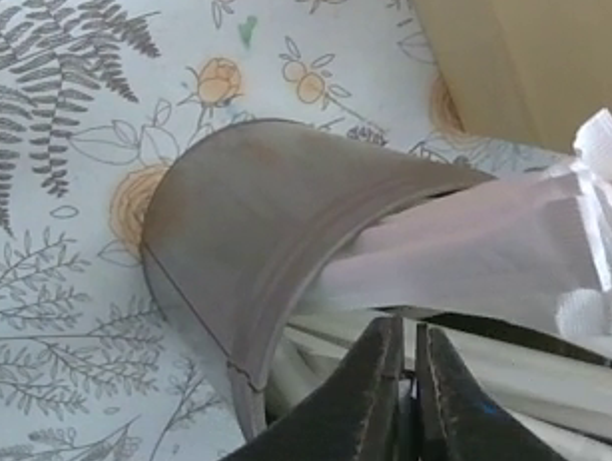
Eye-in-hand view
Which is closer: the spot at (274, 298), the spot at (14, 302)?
spot at (274, 298)
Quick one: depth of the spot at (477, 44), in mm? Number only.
314
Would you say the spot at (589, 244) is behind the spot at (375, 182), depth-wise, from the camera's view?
No.
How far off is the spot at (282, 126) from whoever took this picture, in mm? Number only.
316
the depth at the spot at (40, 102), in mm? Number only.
300
